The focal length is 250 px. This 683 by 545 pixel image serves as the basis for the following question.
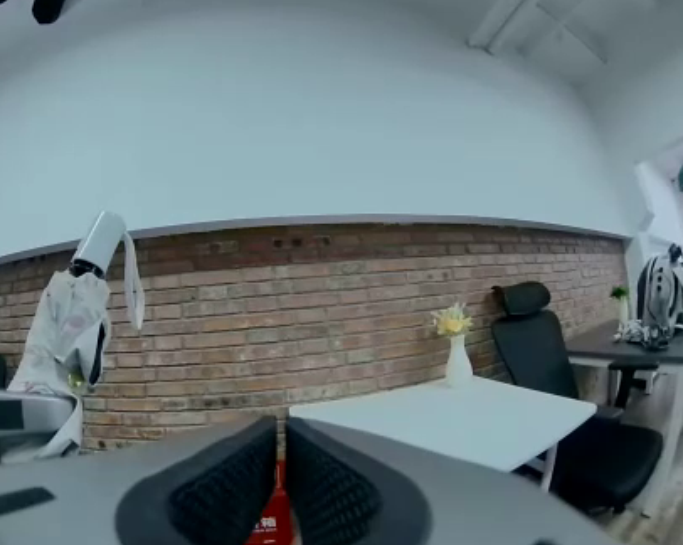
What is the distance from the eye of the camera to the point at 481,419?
2.084ft

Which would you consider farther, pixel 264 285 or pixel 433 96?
pixel 433 96

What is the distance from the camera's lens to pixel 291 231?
0.99 m

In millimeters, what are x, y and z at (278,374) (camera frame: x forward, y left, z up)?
(875, 224, -380)

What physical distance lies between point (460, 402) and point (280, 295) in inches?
29.08

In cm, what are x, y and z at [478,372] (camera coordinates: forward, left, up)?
(113.8, -66.8, -45.5)

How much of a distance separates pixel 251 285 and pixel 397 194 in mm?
663

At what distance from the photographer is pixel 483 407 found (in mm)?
708

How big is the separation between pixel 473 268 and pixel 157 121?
152.1cm

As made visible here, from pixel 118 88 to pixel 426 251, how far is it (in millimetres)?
1564

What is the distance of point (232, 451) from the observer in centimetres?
6.6

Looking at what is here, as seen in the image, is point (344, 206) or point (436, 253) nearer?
point (344, 206)

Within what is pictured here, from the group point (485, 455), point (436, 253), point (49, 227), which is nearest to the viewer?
point (485, 455)

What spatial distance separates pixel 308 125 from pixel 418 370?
1089mm

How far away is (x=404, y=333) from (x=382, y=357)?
0.14 meters

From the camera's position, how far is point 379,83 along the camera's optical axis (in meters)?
1.10

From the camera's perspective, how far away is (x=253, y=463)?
7.6 cm

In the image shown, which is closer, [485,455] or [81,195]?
[485,455]

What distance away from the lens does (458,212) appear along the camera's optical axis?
1.07 meters

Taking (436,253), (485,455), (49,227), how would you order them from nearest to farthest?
(485,455), (49,227), (436,253)

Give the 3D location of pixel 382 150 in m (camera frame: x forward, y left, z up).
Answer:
(1.016, -0.180, 0.494)

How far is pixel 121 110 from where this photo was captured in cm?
71.1

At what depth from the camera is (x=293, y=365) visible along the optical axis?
898mm
